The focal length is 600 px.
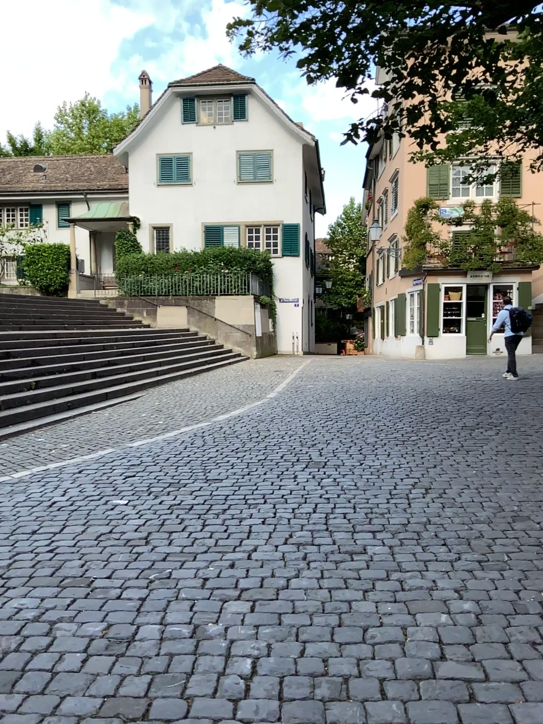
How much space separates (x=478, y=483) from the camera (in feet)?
15.8

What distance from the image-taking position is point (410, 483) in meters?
4.92

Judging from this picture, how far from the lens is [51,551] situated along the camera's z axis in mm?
3736

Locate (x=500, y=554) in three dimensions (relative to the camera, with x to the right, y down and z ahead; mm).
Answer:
(1325, 1130, 3492)

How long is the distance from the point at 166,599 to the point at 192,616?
24cm

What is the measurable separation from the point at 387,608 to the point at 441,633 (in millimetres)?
313

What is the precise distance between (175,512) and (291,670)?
2180mm

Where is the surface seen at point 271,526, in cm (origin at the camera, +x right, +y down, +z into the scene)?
(-1, 114, 411)

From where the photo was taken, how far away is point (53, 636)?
275 cm

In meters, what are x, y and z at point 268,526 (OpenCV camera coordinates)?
(-0.03, 1.14, 4.11)

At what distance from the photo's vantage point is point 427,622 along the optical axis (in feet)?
9.12

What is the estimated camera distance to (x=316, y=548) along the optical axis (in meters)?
3.70

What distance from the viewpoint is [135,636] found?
2.72 metres

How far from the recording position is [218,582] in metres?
3.25

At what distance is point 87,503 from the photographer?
15.4ft
